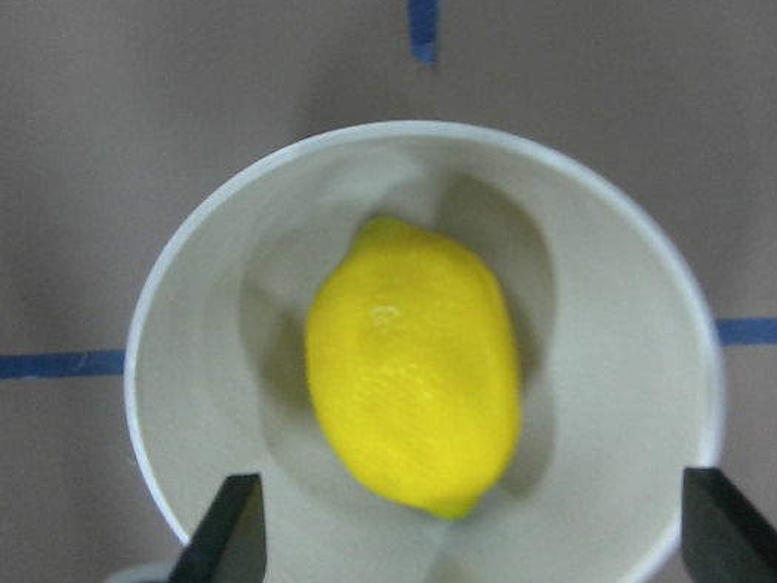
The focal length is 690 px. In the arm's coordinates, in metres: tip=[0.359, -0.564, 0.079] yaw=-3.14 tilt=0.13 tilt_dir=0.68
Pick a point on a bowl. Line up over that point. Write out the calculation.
Bowl: pixel (614, 329)
Spot straight below the gripper: (470, 433)
Error right in the image ≈ 0.043 m
Error up in the image ≈ 0.018 m
Image right, in the arm's axes = (cos(yaw), sin(yaw)) = (cos(-3.14), sin(-3.14)) = (-1.000, -0.002)
Image up, in the arm's axes = (-sin(yaw), cos(yaw)) = (0.002, -1.000)
Move = error right × image right + error up × image up = 0.043 × (-1.000, -0.002) + 0.018 × (0.002, -1.000) = (-0.043, -0.018) m
New position = tip + move = (0.359, -0.564) + (-0.043, -0.018) = (0.316, -0.582) m
Distance to move = √((-0.043)² + (-0.018)²) = 0.047 m
Lined up already (within 0.02 m)? 0.047 ≥ 0.02, so no
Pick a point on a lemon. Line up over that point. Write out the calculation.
Lemon: pixel (415, 363)
Spot straight below the gripper: (470, 433)
Error right in the image ≈ -0.015 m
Error up in the image ≈ 0.020 m
Image right, in the arm's axes = (cos(yaw), sin(yaw)) = (cos(-3.14), sin(-3.14)) = (-1.000, -0.002)
Image up, in the arm's axes = (-sin(yaw), cos(yaw)) = (0.002, -1.000)
Move = error right × image right + error up × image up = -0.015 × (-1.000, -0.002) + 0.020 × (0.002, -1.000) = (0.015, -0.020) m
New position = tip + move = (0.359, -0.564) + (0.015, -0.020) = (0.374, -0.584) m
Distance to move = √(0.015² + (-0.020)²) = 0.025 m
Lined up already (within 0.02 m)? 0.025 ≥ 0.02, so no
